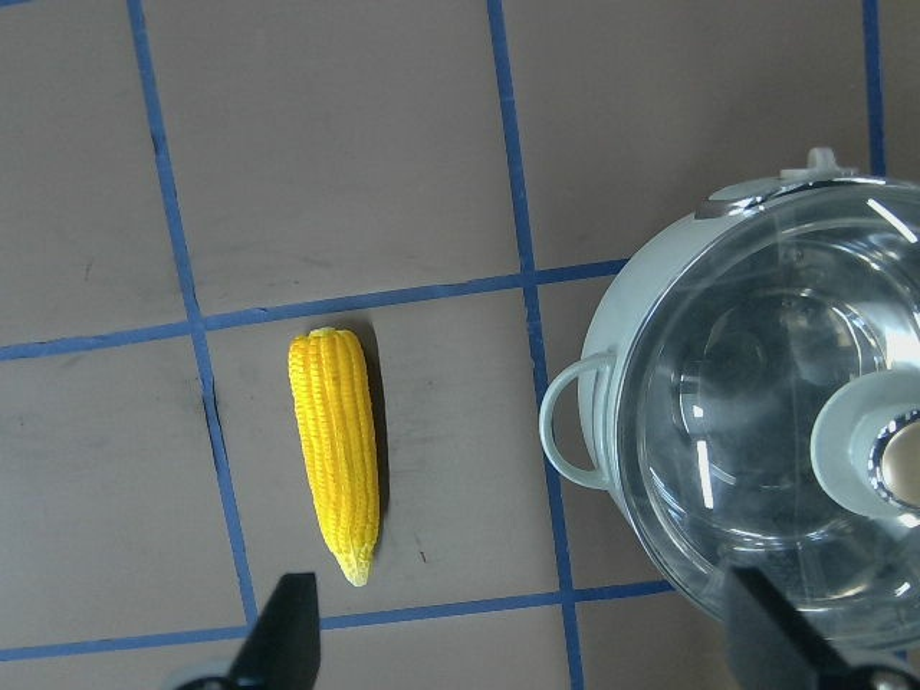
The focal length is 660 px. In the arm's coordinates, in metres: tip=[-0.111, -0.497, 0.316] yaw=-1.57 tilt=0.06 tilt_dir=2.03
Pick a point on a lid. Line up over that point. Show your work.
Lid: at (797, 308)
Going straight down, the gripper lands at: (504, 369)
Gap right in the picture: about 0.181 m
Gap up in the picture: about 0.046 m
Picture right, in the arm's axes = (cos(yaw), sin(yaw)) = (cos(-1.57), sin(-1.57)) = (0.001, -1.000)
Picture up, in the arm's axes = (-sin(yaw), cos(yaw)) = (1.000, 0.001)
Move = gap right * picture right + gap up * picture up = 0.181 * (0.001, -1.000) + 0.046 * (1.000, 0.001) = (0.046, -0.181) m
Target = tip + move = (-0.111, -0.497) + (0.046, -0.181) = (-0.065, -0.678) m
Distance to move = sqrt(0.046^2 + (-0.181)^2) = 0.187 m
Lined up to begin with (within 0.02 m)? 0.187 >= 0.02, so no
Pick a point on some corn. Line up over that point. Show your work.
Corn: at (327, 367)
Going straight down, the gripper lands at: (504, 369)
Gap right in the picture: about -0.115 m
Gap up in the picture: about 0.010 m
Picture right, in the arm's axes = (cos(yaw), sin(yaw)) = (cos(-1.57), sin(-1.57)) = (0.001, -1.000)
Picture up, in the arm's axes = (-sin(yaw), cos(yaw)) = (1.000, 0.001)
Move = gap right * picture right + gap up * picture up = -0.115 * (0.001, -1.000) + 0.010 * (1.000, 0.001) = (0.010, 0.115) m
Target = tip + move = (-0.111, -0.497) + (0.010, 0.115) = (-0.101, -0.382) m
Distance to move = sqrt(0.010^2 + 0.115^2) = 0.115 m
Lined up to begin with (within 0.02 m)? 0.115 >= 0.02, so no
